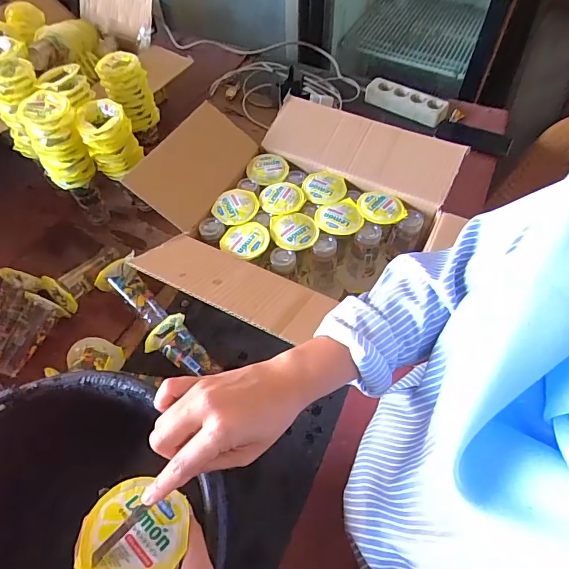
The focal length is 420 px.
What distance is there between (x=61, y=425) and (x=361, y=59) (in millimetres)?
1312

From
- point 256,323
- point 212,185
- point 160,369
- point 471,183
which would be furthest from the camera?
point 471,183

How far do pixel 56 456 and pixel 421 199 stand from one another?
2.161ft

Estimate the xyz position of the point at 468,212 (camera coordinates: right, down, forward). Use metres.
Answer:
(0.432, -0.168, 0.980)

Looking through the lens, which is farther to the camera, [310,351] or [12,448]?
[12,448]

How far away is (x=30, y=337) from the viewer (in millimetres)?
661

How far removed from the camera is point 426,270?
376mm

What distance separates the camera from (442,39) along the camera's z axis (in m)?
1.371

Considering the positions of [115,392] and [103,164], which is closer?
[115,392]

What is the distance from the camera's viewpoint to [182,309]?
70.3 cm

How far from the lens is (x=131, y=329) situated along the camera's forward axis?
68.7 cm

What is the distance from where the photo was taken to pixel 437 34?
4.559ft

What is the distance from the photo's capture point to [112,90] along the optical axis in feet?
2.377

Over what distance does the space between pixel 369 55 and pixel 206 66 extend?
1.778 feet

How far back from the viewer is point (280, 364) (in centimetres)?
32.9

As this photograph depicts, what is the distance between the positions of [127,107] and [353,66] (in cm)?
83.3

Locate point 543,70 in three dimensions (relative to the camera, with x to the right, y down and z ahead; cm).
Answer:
(85.6, -70.6, 137.5)

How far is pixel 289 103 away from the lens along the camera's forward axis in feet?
2.572

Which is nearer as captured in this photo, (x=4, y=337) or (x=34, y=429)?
(x=34, y=429)

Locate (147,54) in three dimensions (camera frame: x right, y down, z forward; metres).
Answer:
(-0.317, -0.531, 0.963)

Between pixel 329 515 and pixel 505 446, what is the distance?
415 millimetres

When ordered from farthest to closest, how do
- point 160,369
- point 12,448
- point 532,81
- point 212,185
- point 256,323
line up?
point 532,81, point 212,185, point 160,369, point 12,448, point 256,323

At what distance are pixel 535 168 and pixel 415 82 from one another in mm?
448
